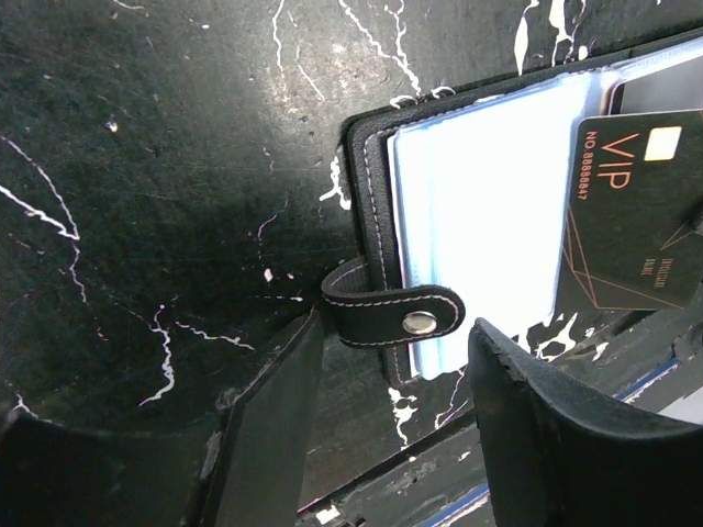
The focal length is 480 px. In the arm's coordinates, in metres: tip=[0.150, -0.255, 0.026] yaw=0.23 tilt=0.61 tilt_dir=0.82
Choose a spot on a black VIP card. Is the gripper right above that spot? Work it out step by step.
Black VIP card: at (665, 159)
Going straight down, the gripper lands at: (391, 324)
Gap right in the image: about 0.088 m
Gap up in the image: about 0.044 m
Image right, in the arm's axes = (cos(yaw), sin(yaw)) = (cos(0.23), sin(0.23)) = (0.974, 0.228)
Image up, in the arm's axes = (-sin(yaw), cos(yaw)) = (-0.228, 0.974)
Move = gap right * image right + gap up * image up = 0.088 * (0.974, 0.228) + 0.044 * (-0.228, 0.974) = (0.076, 0.063) m
Target = tip + move = (0.150, -0.255) + (0.076, 0.063) = (0.226, -0.192) m
Distance to move = sqrt(0.076^2 + 0.063^2) = 0.099 m
Lined up (within 0.02 m)? 0.099 >= 0.02, so no
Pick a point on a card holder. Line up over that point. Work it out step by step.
Card holder: at (377, 307)
Going straight down, the gripper lands at: (391, 324)
Gap right in the image: about -0.011 m
Gap up in the image: about 0.016 m
Image right, in the arm's axes = (cos(yaw), sin(yaw)) = (cos(0.23), sin(0.23)) = (0.974, 0.228)
Image up, in the arm's axes = (-sin(yaw), cos(yaw)) = (-0.228, 0.974)
Move = gap right * image right + gap up * image up = -0.011 * (0.974, 0.228) + 0.016 * (-0.228, 0.974) = (-0.014, 0.013) m
Target = tip + move = (0.150, -0.255) + (-0.014, 0.013) = (0.136, -0.242) m
Distance to move = sqrt((-0.014)^2 + 0.013^2) = 0.019 m
Already lined up (within 0.02 m)? 0.019 < 0.02, so yes
